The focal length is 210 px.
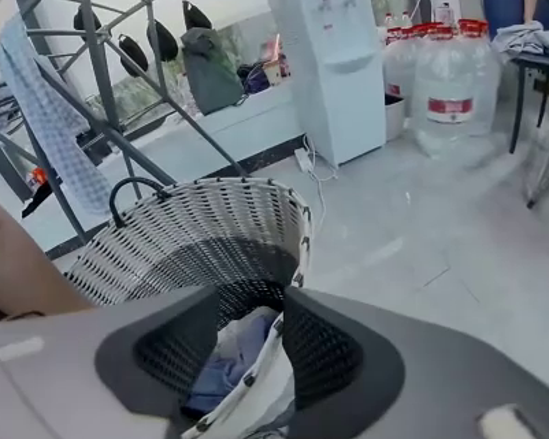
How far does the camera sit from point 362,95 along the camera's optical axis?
0.70 meters

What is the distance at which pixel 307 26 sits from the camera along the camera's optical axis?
498 mm

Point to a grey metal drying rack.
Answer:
[88,25]

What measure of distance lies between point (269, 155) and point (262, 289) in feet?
2.50

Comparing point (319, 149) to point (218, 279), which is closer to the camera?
point (218, 279)

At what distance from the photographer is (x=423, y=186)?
0.68 metres

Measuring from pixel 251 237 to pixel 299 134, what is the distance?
838 mm

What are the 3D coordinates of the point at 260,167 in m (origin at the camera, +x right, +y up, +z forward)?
(-0.072, 0.279, 1.085)

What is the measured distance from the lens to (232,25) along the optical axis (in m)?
0.84

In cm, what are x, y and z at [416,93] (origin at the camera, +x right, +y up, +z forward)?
(61.9, 50.6, 69.2)

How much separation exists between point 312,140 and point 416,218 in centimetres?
59.5

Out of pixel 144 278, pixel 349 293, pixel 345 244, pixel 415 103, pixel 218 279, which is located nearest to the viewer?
pixel 144 278

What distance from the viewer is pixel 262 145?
3.316ft

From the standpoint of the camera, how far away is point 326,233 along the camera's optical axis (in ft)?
2.25

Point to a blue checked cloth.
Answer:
(41,105)

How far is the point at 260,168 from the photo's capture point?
3.562ft

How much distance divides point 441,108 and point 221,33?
3.832ft

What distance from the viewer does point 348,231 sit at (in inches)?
26.10

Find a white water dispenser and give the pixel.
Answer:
(330,51)

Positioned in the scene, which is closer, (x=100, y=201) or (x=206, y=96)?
(x=100, y=201)
